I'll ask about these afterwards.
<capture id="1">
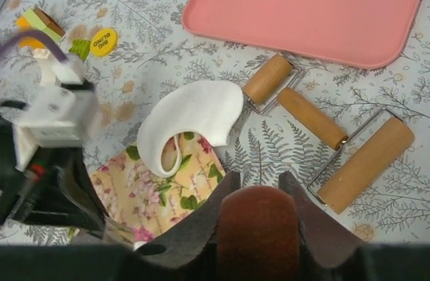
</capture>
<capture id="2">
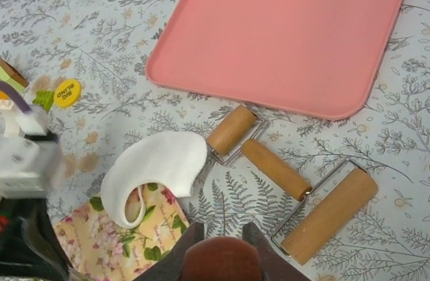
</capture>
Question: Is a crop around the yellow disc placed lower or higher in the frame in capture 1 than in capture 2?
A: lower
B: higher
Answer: B

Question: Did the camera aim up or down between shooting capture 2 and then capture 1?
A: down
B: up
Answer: A

